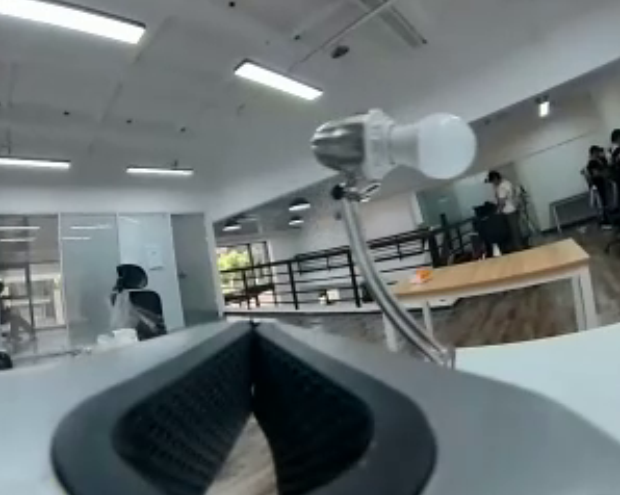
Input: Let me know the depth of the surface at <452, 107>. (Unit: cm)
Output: 350.9
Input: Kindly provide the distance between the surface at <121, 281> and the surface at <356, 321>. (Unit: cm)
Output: 321.1
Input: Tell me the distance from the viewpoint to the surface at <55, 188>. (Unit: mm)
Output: 4220
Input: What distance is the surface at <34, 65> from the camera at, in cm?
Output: 232.7
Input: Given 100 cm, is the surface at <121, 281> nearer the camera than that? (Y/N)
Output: N
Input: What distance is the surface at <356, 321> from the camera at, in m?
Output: 4.453
